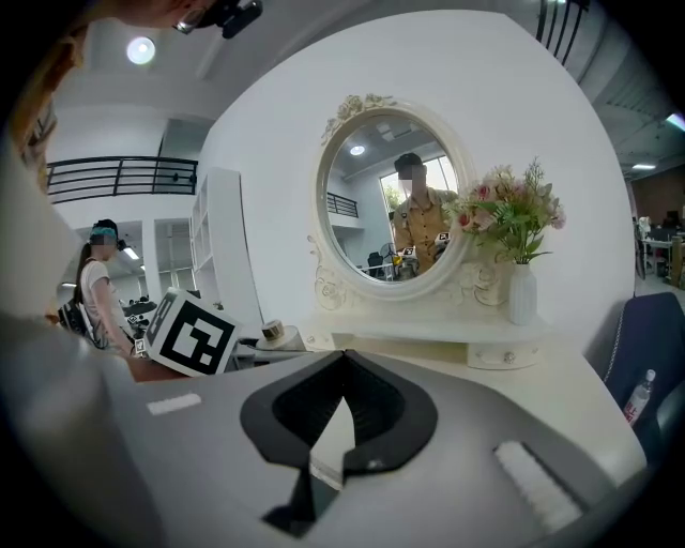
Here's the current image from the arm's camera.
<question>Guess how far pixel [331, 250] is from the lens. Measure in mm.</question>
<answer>About 570 mm</answer>
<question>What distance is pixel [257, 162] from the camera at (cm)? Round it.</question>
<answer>About 83 cm</answer>
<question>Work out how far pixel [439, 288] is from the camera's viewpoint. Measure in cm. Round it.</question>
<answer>About 39 cm</answer>
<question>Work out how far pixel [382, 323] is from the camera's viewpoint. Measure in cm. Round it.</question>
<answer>About 44 cm</answer>
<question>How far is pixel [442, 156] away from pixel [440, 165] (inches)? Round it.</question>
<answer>About 1 in</answer>
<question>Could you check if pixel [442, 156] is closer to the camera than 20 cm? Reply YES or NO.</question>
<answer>NO</answer>
